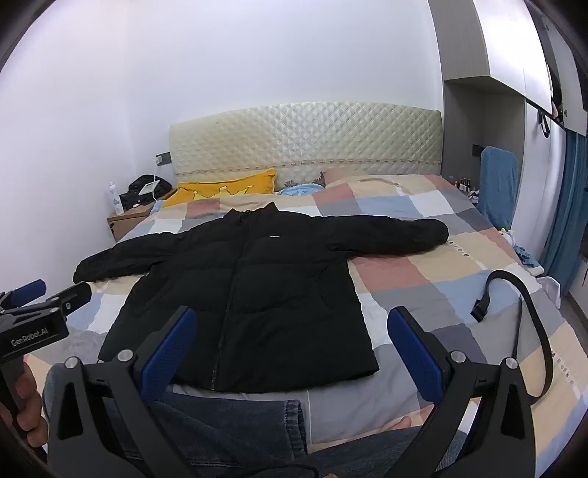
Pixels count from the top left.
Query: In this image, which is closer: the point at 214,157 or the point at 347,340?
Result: The point at 347,340.
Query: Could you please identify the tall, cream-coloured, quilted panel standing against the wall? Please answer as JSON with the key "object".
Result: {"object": "headboard"}
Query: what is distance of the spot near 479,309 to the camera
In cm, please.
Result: 38.8 centimetres.
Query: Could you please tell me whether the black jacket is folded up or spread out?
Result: The black jacket is spread out flat on the bed with its sleeves extended.
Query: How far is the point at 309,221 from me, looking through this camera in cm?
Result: 79.0 centimetres.
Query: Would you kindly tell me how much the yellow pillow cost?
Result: Can't tell from the photo.
